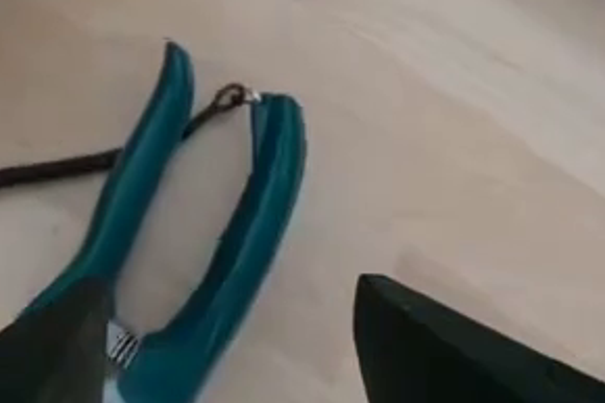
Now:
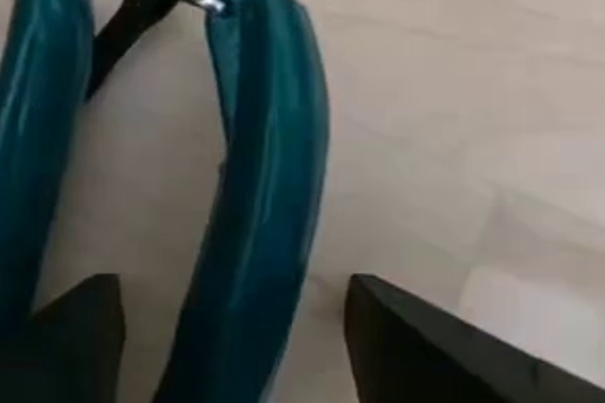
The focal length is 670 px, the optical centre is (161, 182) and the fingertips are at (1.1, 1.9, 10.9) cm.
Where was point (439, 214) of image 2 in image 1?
[368, 252]
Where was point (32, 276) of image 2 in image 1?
[138, 221]
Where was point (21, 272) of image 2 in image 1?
[136, 214]
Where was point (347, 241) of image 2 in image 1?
[311, 255]
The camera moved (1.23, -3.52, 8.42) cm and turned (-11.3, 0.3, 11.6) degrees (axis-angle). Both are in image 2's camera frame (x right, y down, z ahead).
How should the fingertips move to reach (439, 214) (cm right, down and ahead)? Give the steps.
Match in image 1: (368, 252)
Lens distortion: small
With the camera's turn undone = (368, 252) rotated by (11.3, -0.3, -11.6) degrees = (362, 77)
Disparity in y = 77 - 214 = -137 px
Pixels from centre = 77 - 182 = -105 px
Depth = (focal length * move down - pixels from centre * move ahead) / disparity = (670 * (-3.52) - (-105) * 8.42) / (-137) = (-2358.4 - (-884.1)) / (-137) = -1474.3 / (-137) = 10.8 cm
Right of the camera = (x - centre x) * depth / focal length = (439 - 161) * 10.8 / 670 = 4.5 cm
Down from the camera = (y - centre y) * depth / focal length = (214 - 182) * 10.8 / 670 = 0.5 cm
Offset = (right, down, depth) - fingertips = (4.5, 0.5, 10.8) - (1.1, 1.9, 10.9) = (3.4, -1.4, -0.1) cm
Between the fingers? maybe
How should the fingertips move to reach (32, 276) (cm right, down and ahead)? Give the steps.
Match in image 1: (138, 221)
Lens distortion: small
With the camera's turn undone = (138, 221) rotated by (11.3, -0.3, -11.6) degrees = (129, 93)
Disparity in y = 93 - 276 = -183 px
Pixels from centre = 93 - 182 = -89 px
Depth = (focal length * move down - pixels from centre * move ahead) / disparity = (670 * (-3.52) - (-89) * 8.42) / (-183) = (-2358.4 - (-749.38)) / (-183) = -1609.02 / (-183) = 8.8 cm
Right of the camera = (x - centre x) * depth / focal length = (32 - 161) * 8.8 / 670 = -1.7 cm
Down from the camera = (y - centre y) * depth / focal length = (276 - 182) * 8.8 / 670 = 1.2 cm
Offset = (right, down, depth) - fingertips = (-1.7, 1.2, 8.8) - (1.1, 1.9, 10.9) = (-2.8, -0.7, -2.1) cm
Between the fingers? maybe
